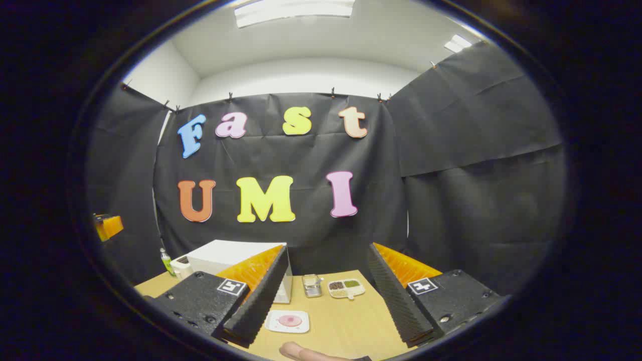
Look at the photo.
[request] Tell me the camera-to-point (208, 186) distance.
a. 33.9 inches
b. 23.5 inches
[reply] a.
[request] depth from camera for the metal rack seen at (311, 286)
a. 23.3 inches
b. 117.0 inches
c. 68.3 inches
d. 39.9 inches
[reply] a.
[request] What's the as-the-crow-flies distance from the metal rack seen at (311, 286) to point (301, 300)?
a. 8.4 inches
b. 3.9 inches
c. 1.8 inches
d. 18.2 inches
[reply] b.
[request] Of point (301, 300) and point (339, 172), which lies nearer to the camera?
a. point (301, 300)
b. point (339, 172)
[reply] a.
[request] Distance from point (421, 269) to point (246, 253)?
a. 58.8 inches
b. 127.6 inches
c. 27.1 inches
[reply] c.
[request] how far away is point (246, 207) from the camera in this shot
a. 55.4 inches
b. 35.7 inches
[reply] b.
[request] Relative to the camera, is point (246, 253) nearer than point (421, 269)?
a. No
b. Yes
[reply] a.
